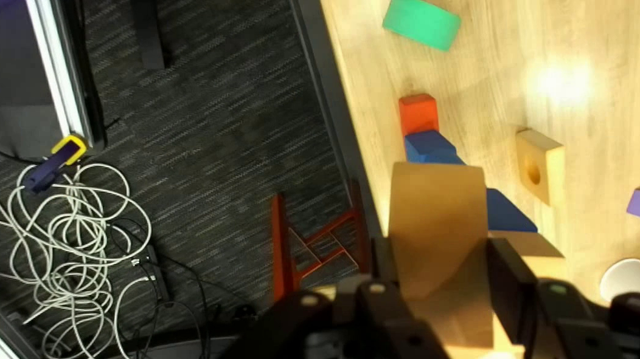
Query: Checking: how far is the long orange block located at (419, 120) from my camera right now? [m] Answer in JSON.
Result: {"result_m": 0.500}
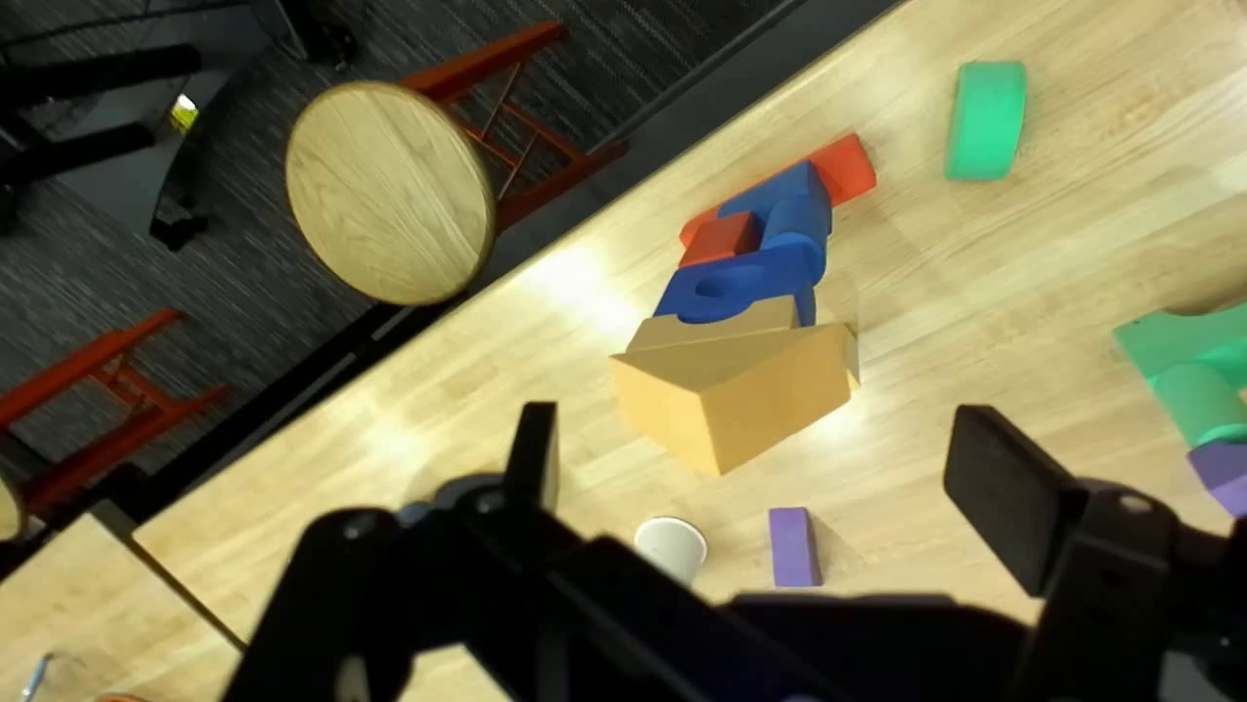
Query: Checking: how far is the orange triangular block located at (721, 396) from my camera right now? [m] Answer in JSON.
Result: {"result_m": 0.271}
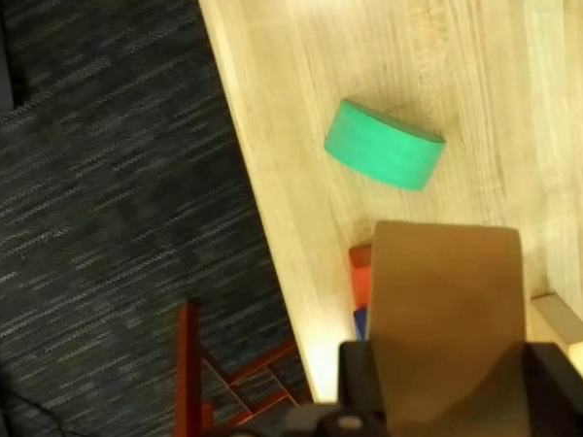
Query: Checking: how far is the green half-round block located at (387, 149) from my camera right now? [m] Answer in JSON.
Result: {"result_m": 0.471}
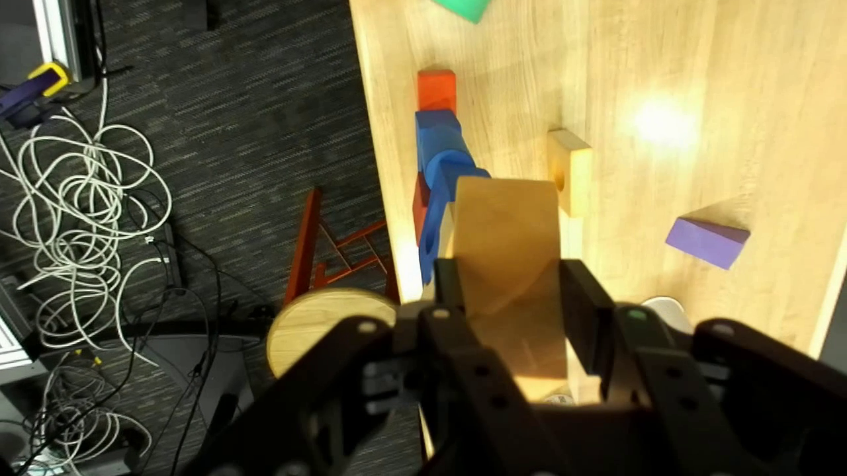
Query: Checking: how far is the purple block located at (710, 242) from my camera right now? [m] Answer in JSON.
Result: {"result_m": 0.585}
